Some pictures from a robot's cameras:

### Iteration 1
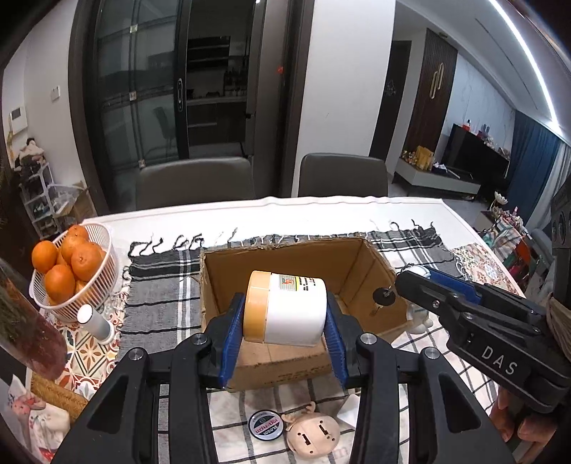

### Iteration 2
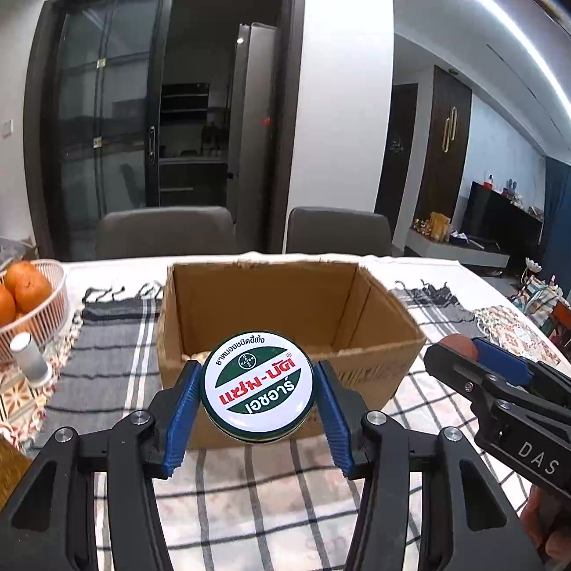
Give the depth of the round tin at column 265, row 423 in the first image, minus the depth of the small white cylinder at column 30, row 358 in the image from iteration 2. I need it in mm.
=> -50mm
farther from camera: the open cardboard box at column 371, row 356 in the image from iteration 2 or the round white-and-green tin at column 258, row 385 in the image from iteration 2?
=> the open cardboard box
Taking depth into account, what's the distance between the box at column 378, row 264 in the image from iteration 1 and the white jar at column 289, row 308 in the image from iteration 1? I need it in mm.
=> 226mm
